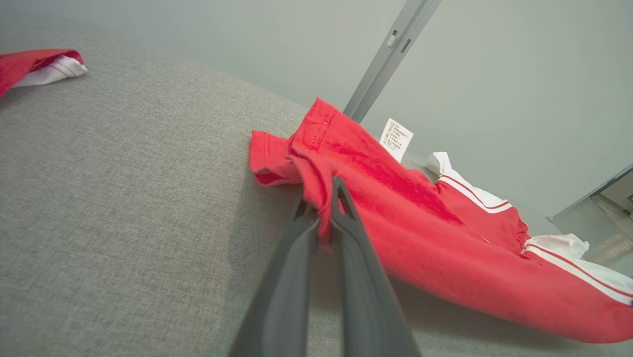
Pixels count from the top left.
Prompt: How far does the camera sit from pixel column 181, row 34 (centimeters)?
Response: 55.8

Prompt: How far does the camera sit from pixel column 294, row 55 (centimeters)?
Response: 59.4

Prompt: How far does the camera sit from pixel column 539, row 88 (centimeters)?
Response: 64.7

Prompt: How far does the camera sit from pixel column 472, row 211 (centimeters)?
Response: 33.0

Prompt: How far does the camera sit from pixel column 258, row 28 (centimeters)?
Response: 55.3

